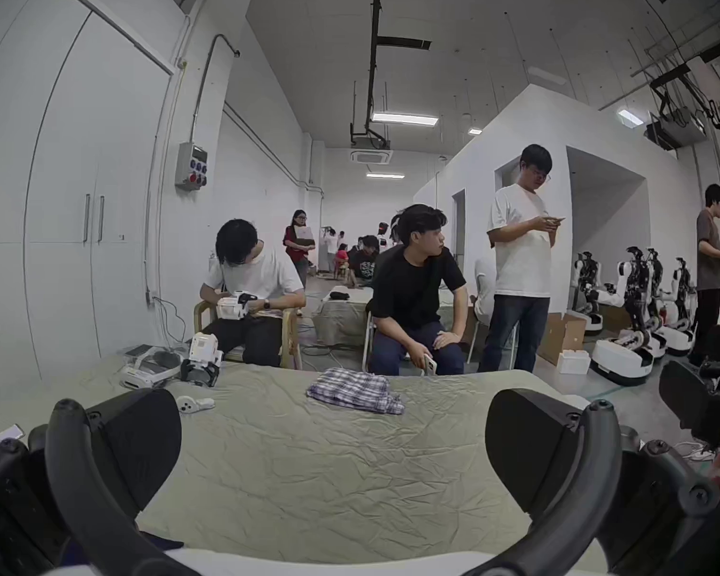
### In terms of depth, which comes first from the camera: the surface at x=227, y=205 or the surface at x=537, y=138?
surface at x=537, y=138

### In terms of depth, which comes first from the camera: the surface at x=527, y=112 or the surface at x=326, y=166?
surface at x=527, y=112

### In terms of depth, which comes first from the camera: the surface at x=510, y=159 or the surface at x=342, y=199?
surface at x=510, y=159

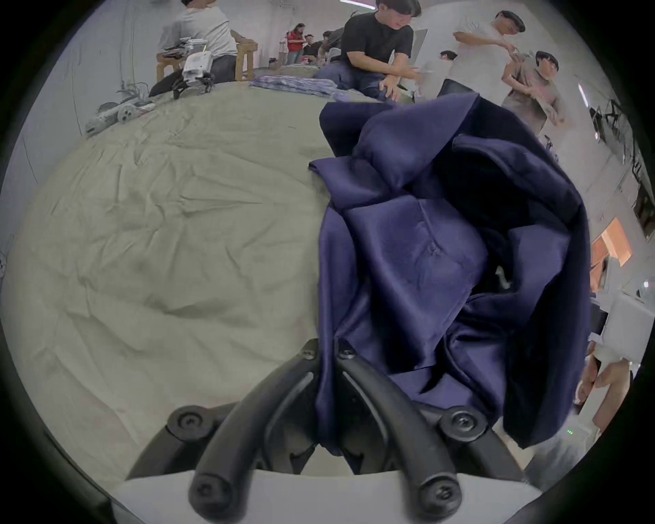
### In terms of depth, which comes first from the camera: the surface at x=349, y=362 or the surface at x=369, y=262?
surface at x=349, y=362

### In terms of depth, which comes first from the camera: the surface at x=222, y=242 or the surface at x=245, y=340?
surface at x=245, y=340

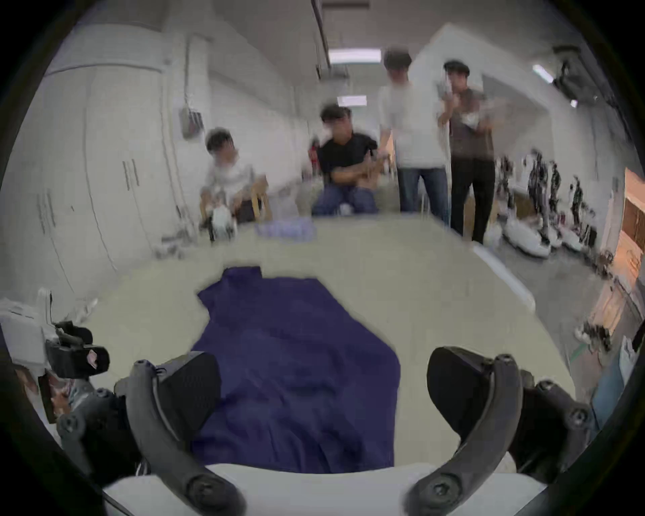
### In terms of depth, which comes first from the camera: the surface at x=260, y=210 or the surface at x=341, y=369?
surface at x=341, y=369

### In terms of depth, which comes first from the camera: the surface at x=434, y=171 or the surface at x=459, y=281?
surface at x=459, y=281

